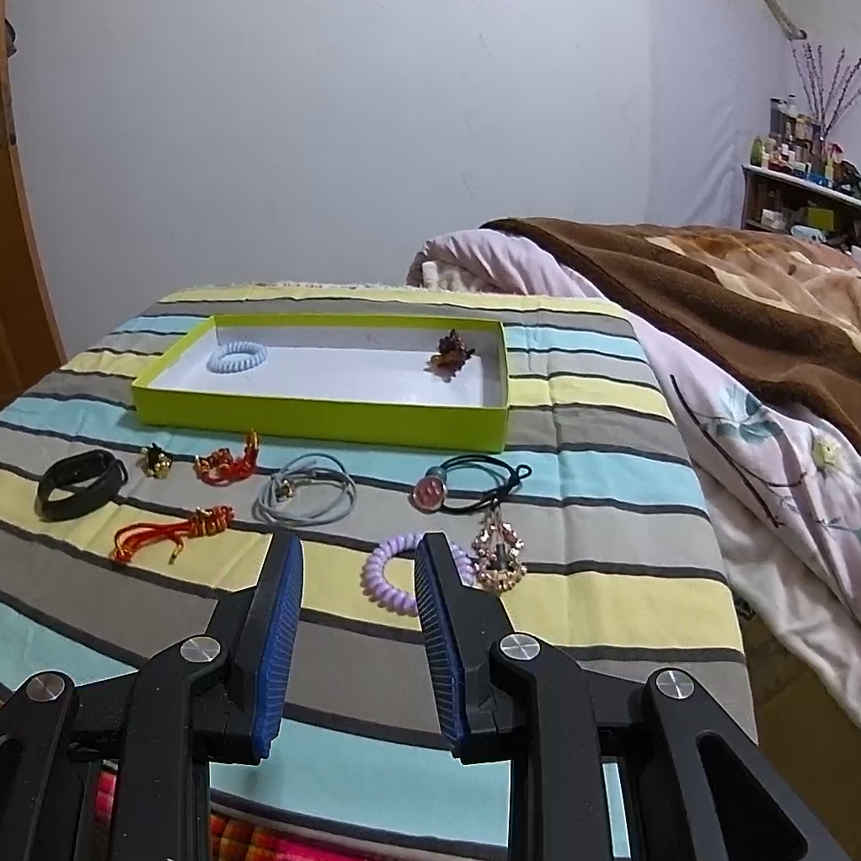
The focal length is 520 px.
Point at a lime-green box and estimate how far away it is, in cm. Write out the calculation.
Position in the image: (337, 377)
Endpoints: (147, 368), (507, 386)
Size in pixels = √((507 − 147)² + (386 − 368)²) = 360 px
Real size ≈ 29.7 cm
Depth = focal length × real size / size in pixels = 520 × 29.7 / 360 = 42.9 cm
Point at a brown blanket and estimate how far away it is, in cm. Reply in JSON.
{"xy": [748, 323], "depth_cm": 56.1}
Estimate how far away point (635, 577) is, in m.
0.230
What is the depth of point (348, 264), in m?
1.526
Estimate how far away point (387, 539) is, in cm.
26.6
